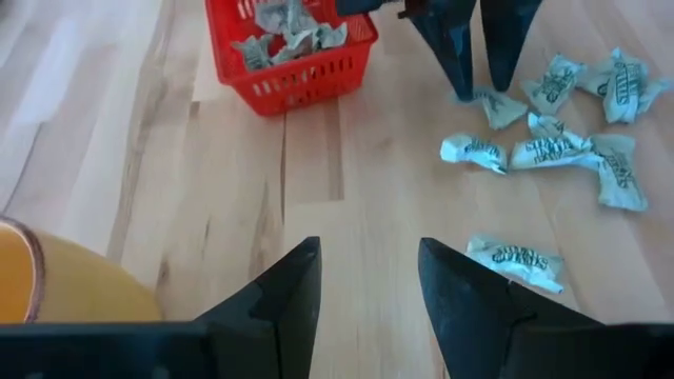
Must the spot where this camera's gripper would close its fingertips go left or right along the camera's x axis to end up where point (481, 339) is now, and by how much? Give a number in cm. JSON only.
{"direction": "right", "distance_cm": 1.8}

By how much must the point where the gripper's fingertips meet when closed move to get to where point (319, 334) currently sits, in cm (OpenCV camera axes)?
(-2.2, 6.6, 9.5)

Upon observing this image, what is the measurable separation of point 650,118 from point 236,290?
1.024 feet

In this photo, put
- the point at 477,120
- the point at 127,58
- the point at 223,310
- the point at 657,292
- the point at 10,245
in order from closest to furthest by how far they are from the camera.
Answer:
the point at 223,310
the point at 10,245
the point at 657,292
the point at 477,120
the point at 127,58

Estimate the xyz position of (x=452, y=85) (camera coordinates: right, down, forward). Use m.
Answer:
(0.082, -0.079, 0.249)

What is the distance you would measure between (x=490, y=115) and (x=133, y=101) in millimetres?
307

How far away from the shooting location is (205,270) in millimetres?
230

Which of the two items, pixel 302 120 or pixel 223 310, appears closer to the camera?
pixel 223 310

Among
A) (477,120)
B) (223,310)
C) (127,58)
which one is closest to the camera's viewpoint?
(223,310)

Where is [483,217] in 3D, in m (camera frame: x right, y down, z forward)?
(0.095, 0.016, 0.224)

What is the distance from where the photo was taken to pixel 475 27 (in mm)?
300

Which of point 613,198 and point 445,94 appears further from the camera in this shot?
point 445,94

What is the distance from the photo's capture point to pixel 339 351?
0.199 m

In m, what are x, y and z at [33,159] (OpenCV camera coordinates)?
(-0.265, -0.029, 0.291)

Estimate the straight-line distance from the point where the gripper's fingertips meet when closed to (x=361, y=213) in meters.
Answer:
0.126

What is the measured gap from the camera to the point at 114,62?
0.335 meters

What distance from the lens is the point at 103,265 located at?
179 millimetres

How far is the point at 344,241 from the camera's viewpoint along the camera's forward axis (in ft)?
0.748

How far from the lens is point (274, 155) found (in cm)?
26.5

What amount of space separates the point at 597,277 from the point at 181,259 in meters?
0.265

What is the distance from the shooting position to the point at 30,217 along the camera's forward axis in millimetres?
265

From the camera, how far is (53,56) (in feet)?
1.150

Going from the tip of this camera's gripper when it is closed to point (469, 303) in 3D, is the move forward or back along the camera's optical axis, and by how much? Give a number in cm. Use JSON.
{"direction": "back", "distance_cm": 3.7}

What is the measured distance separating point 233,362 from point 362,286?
17.9 centimetres

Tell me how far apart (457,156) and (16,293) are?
0.848ft

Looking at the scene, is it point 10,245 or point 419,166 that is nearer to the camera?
point 10,245

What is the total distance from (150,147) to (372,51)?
20.8cm
